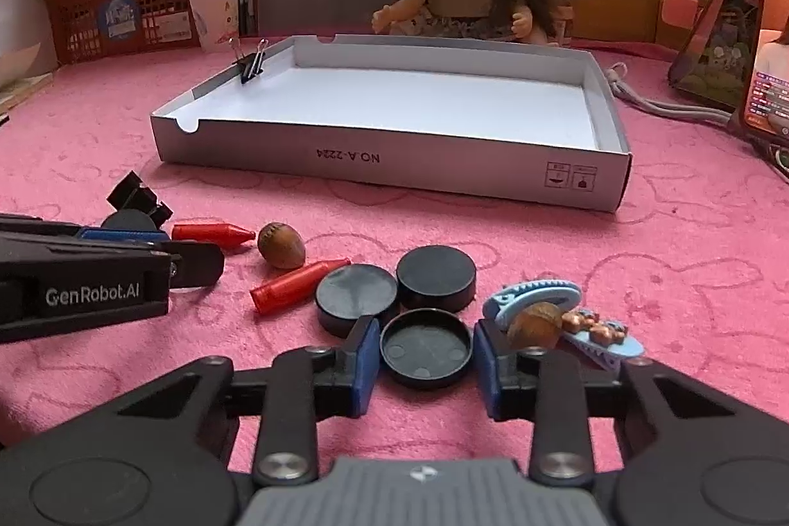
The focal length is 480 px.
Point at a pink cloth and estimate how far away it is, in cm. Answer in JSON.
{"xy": [736, 284], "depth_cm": 19.9}
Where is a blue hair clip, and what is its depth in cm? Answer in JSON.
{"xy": [511, 301], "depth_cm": 17.6}
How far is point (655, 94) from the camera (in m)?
0.427
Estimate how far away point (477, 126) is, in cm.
34.6
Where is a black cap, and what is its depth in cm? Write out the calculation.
Pixel: (436, 275)
Edge pixels: (397, 279), (476, 279)
Size in the image = 476 - 397 = 79 px
Physical size ≈ 3.2 cm
Distance from the camera = focal length · physical size / size in the image = 480 · 3.2 / 79 = 19.4 cm
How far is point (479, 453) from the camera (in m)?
0.139
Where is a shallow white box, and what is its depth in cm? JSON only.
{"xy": [447, 115], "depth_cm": 36.3}
